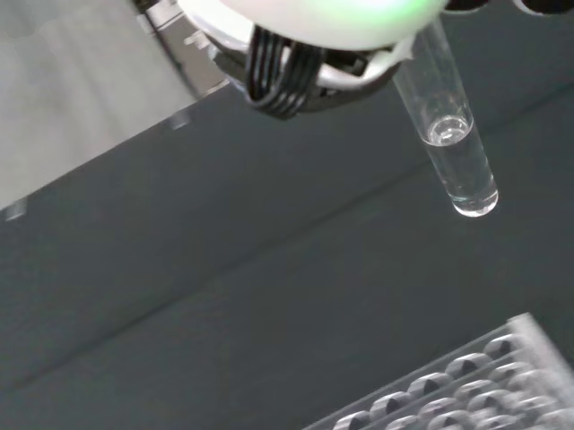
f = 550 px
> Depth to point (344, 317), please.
approximately 0.45 metres
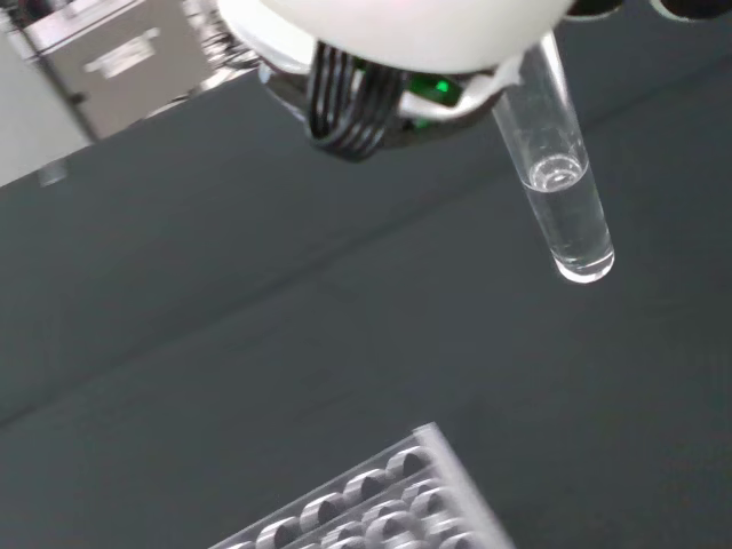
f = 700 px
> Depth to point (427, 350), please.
approximately 0.47 metres
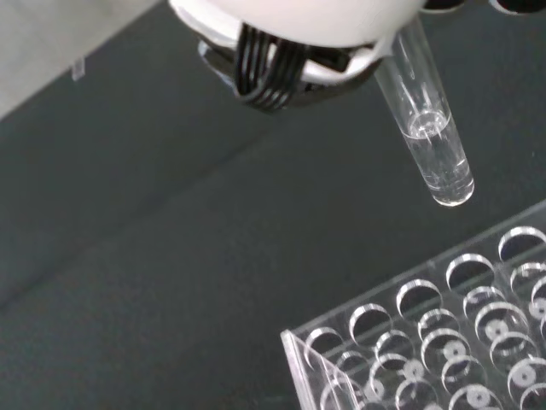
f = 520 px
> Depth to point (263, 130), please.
approximately 0.45 metres
